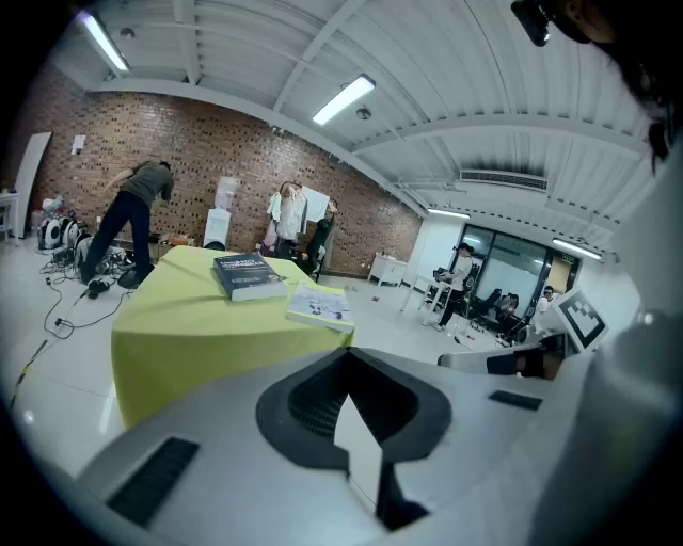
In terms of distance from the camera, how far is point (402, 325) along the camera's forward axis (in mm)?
2333

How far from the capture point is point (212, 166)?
1.79m

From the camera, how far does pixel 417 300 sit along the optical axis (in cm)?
398.4

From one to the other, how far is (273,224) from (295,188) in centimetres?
68.3

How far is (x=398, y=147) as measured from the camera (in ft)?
8.23

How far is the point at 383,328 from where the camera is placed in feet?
6.87

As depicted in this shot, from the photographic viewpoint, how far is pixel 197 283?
0.37m

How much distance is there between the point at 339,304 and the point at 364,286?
325.2cm

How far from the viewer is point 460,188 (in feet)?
8.13

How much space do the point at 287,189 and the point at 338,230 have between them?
1502 millimetres

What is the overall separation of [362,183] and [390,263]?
6.964 feet

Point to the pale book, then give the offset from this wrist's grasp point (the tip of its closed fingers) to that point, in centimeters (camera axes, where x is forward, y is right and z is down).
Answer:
(319,306), offset (37.6, -8.2, 5.4)

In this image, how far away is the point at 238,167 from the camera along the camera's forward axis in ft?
6.65

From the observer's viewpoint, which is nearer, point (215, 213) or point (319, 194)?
point (215, 213)

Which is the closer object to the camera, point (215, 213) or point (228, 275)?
point (228, 275)

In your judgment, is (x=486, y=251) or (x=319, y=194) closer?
(x=319, y=194)

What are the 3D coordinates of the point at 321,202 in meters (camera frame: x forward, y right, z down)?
(2.623, -0.375, -1.203)

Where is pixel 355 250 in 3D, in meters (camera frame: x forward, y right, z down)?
(3.961, 0.307, -0.543)

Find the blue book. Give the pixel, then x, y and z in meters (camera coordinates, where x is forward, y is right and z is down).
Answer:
[248,275], at (0.453, -0.294, 0.012)
